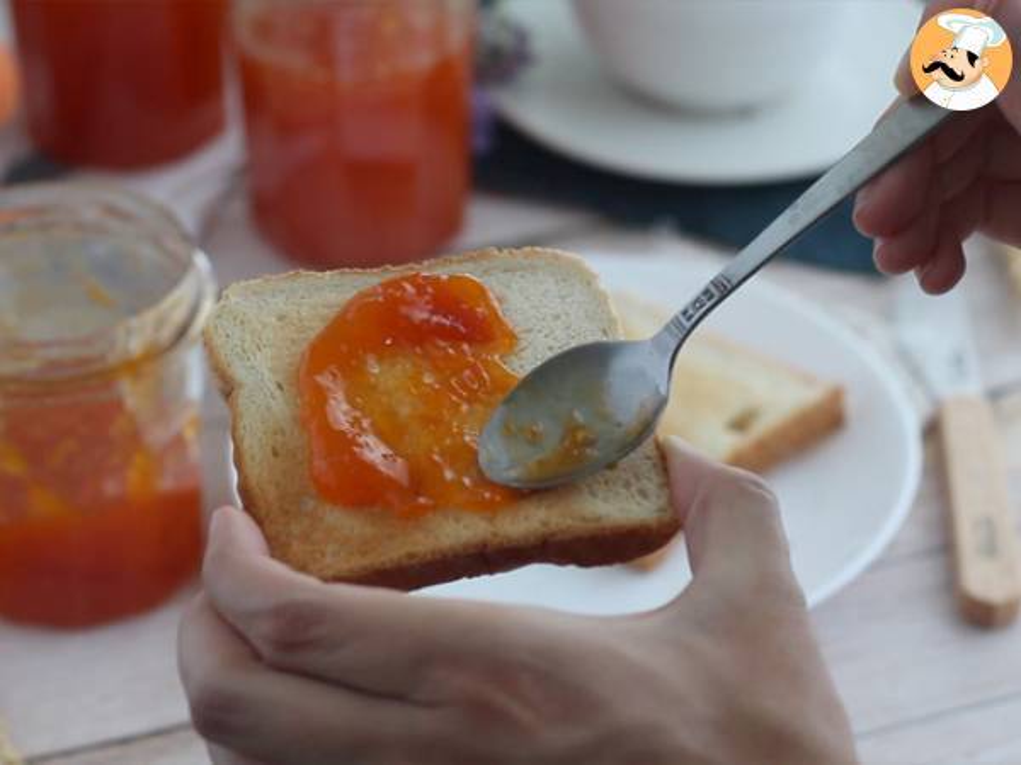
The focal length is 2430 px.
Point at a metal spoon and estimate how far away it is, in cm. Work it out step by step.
Position in the image: (638, 373)
Edges: (496, 481), (938, 107)
Apparent size = √((938 - 496)² + (481 - 107)²) = 579 px
Actual size ≈ 12.0 cm
Distance = focal length × actual size / apparent size = 2430 × 12.0 / 579 = 50.4 cm
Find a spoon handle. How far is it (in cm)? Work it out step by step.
Position in the image: (814, 204)
Edges: (657, 337), (929, 102)
Apparent size = √((929 - 657)² + (337 - 102)²) = 359 px
Actual size ≈ 7.5 cm
Distance = focal length × actual size / apparent size = 2430 × 7.5 / 359 = 50.8 cm
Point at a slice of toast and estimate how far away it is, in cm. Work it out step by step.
Position in the image: (434, 536)
Edges: (220, 386), (666, 492)
Apparent size = √((666 - 220)² + (492 - 386)²) = 458 px
Actual size ≈ 9.4 cm
Distance = focal length × actual size / apparent size = 2430 × 9.4 / 458 = 49.9 cm
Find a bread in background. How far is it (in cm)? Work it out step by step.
Position in the image: (735, 398)
Edges: (613, 300), (814, 442)
Apparent size = √((814 - 613)² + (442 - 300)²) = 246 px
Actual size ≈ 7.2 cm
Distance = focal length × actual size / apparent size = 2430 × 7.2 / 246 = 71.1 cm
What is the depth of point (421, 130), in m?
0.77
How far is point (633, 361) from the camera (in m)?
0.51
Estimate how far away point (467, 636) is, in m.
0.43
